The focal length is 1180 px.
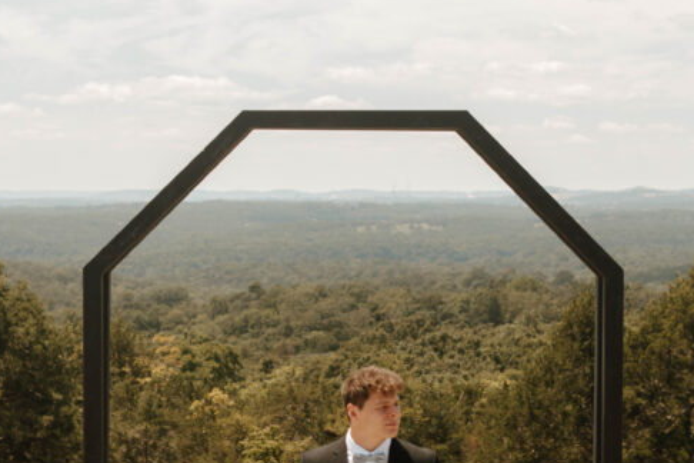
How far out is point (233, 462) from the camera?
18.0 m

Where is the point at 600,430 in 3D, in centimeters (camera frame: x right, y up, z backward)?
(144, -113, -668)

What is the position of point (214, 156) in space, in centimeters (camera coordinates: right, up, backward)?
(-73, 41, -661)

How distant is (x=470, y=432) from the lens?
53.1ft

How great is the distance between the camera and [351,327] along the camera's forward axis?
17.9m

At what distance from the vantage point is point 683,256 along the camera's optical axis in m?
31.4

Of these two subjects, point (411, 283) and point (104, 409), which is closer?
point (104, 409)

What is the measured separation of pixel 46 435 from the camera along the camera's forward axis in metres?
31.1

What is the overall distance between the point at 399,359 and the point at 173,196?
33.4ft

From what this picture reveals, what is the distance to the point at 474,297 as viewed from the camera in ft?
63.4

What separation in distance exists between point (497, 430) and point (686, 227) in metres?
23.7

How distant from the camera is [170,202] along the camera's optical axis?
6.51 metres

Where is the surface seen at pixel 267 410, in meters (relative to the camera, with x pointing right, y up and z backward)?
(-1.10, -2.49, -16.35)

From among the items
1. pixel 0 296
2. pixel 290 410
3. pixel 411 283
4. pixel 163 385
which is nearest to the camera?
pixel 290 410

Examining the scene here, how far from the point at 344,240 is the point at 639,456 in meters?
10.3

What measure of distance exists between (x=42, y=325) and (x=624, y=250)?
16603mm

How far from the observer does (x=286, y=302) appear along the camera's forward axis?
1947 centimetres

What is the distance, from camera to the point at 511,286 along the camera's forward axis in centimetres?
2005

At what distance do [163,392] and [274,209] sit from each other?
29.2 ft

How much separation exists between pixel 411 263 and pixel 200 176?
13824 millimetres

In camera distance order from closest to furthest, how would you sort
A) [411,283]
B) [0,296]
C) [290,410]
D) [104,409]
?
[104,409], [290,410], [411,283], [0,296]

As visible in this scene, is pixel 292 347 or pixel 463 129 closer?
pixel 463 129
